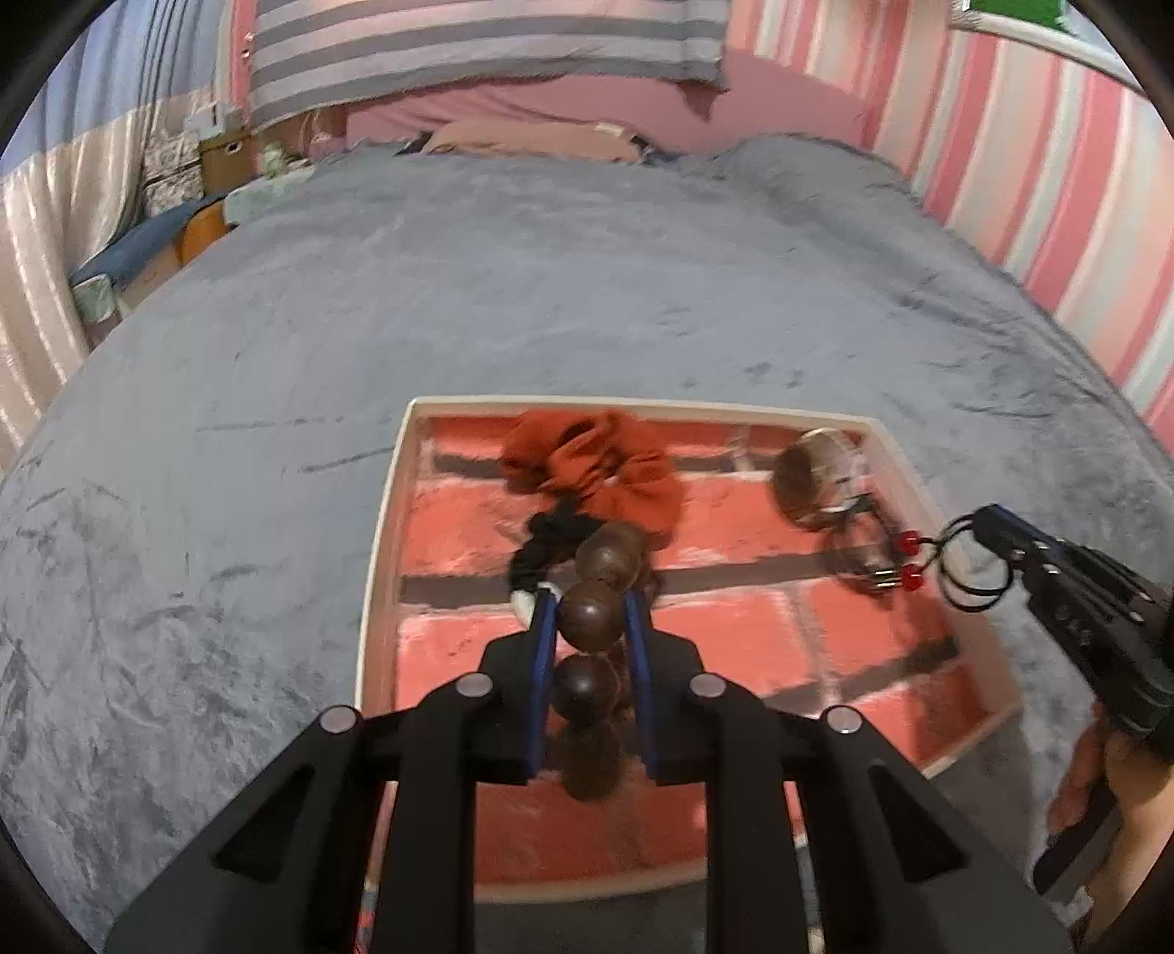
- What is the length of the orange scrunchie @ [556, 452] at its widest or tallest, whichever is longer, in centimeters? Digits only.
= 9.0
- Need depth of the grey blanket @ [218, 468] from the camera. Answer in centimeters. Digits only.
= 22.7
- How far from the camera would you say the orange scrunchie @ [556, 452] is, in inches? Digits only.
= 8.2
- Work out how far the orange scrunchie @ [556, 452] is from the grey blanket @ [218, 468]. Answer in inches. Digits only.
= 9.2
